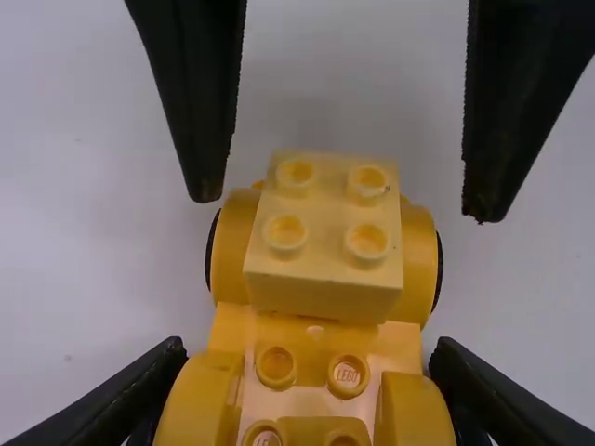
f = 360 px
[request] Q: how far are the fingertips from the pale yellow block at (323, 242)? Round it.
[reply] roughly 0.04 meters
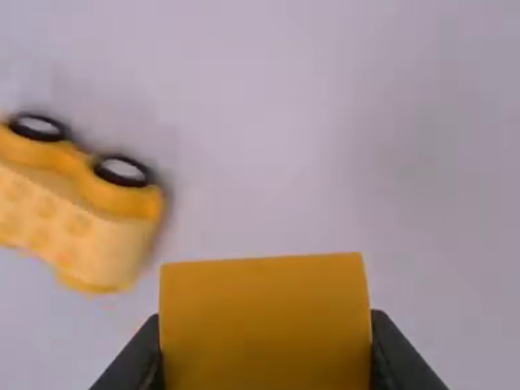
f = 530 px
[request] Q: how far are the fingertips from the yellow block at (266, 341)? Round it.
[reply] roughly 0.02 meters
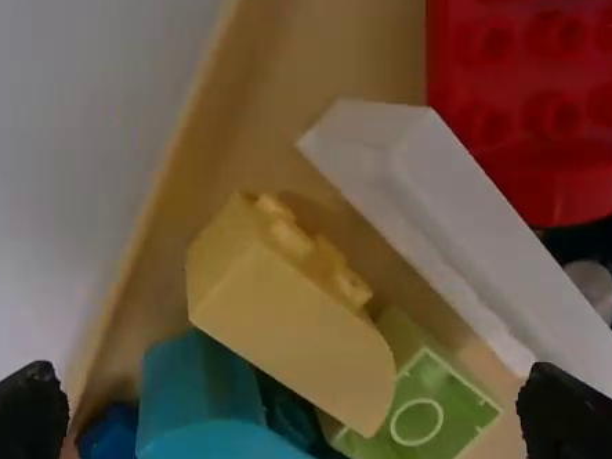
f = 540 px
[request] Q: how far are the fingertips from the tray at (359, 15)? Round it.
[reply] roughly 0.08 meters
